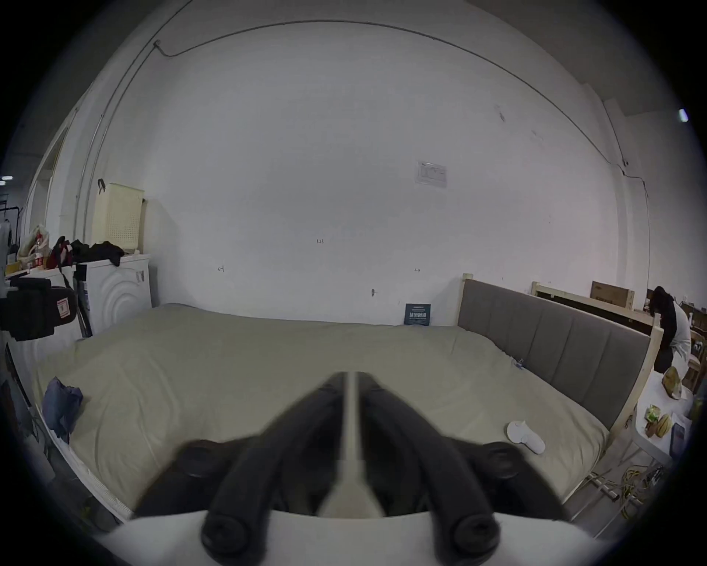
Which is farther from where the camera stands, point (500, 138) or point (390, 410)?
point (500, 138)

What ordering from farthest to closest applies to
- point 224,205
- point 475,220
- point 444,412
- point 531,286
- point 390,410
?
point 531,286 → point 475,220 → point 224,205 → point 444,412 → point 390,410

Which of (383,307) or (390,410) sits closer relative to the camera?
(390,410)

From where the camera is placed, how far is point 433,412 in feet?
1.631

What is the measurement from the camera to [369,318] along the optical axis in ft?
4.331

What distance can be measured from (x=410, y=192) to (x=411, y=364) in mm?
1020

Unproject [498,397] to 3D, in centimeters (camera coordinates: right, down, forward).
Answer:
(47.4, 37.1, 50.9)

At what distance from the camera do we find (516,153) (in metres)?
1.229

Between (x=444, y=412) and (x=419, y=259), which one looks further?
(x=419, y=259)

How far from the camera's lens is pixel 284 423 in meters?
0.063

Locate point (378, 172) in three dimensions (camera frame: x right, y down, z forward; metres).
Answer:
(0.157, -0.695, 1.192)

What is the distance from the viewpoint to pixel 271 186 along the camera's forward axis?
114.5cm

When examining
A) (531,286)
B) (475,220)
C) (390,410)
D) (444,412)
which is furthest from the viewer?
(531,286)

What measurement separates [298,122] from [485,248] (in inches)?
62.18

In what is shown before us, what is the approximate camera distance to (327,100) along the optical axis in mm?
1073

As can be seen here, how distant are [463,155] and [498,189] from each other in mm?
387

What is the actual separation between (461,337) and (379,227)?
79.9cm

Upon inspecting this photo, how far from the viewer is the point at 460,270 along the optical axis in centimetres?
133.5

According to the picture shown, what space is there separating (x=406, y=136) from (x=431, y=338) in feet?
4.234

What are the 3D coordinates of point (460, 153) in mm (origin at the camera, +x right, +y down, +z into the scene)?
(780, -951, 1207)

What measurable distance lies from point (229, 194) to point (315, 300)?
0.900 m

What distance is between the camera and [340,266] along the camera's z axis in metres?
1.256

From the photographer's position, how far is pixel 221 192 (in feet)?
3.655
